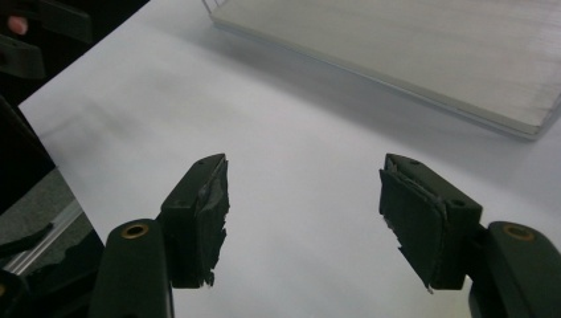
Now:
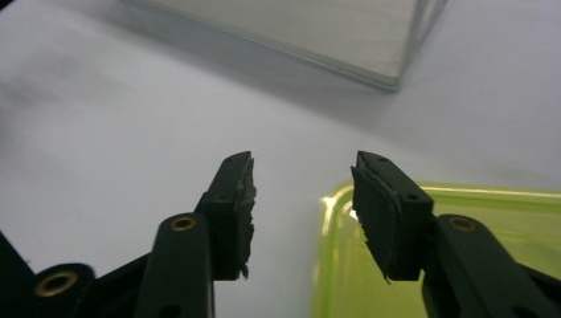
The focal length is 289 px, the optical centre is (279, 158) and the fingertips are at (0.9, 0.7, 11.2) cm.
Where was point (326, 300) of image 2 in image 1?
out of view
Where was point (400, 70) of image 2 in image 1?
[543, 117]
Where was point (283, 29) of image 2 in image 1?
[392, 63]
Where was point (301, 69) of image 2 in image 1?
[412, 107]
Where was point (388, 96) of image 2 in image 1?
[525, 146]
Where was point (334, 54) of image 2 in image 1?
[454, 94]
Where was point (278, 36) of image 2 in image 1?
[386, 70]
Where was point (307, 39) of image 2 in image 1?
[421, 75]
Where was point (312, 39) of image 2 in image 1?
[427, 75]
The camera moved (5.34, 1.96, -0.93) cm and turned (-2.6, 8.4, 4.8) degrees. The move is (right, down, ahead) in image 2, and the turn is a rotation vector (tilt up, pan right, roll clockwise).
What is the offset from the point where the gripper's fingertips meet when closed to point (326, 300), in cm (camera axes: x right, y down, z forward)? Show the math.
Same point in image 1: out of view, so can't triangulate
Depth ≈ 18.3 cm
Right of the camera = (x - centre x) × depth / focal length = (326 - 279) × 18.3 / 289 = 3.0 cm
Down from the camera = (y - centre y) × depth / focal length = (300 - 158) × 18.3 / 289 = 9.0 cm
Offset = (right, down, depth) - fingertips = (3.0, 9.0, 18.3) - (0.9, 0.7, 11.2) = (2.1, 8.3, 7.1) cm
Between the fingers? no
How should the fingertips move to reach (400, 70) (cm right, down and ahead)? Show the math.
Same point in image 1: (543, 117)
Lens distortion: small
Corrected for the turn = (543, 117) rotated by (2.6, -8.4, -4.8) degrees = (472, 91)
Disparity in x = 472 - 400 = 72 px
Pixels from centre = 472 - 279 = 193 px
Depth = (focal length × move right - pixels from centre × move ahead) / disparity = (289 × 5.34 - 193 × (-0.93)) / 72 = (1543.26 - (-179.49)) / 72 = 1722.75 / 72 = 23.9 cm
Right of the camera = (x - centre x) × depth / focal length = (400 - 279) × 23.9 / 289 = 10.0 cm
Down from the camera = (y - centre y) × depth / focal length = (70 - 158) × 23.9 / 289 = -7.3 cm
Offset = (right, down, depth) - fingertips = (10.0, -7.3, 23.9) - (0.9, 0.7, 11.2) = (9.1, -8.0, 12.7) cm
Between the fingers? no
